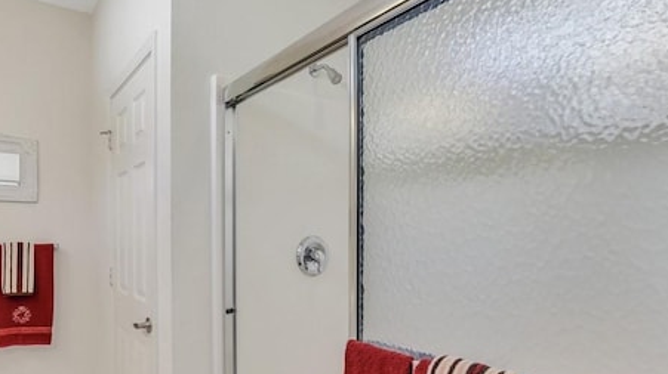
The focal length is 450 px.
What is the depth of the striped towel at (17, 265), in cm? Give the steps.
Opposite edges: (17, 241), (17, 296)
True size ≈ 30.0 cm
Size in pixels = 296 − 241 = 55 px
Distance from the camera = focal length × true size / size in pixels = 450 × 30.0 / 55 = 245.5 cm
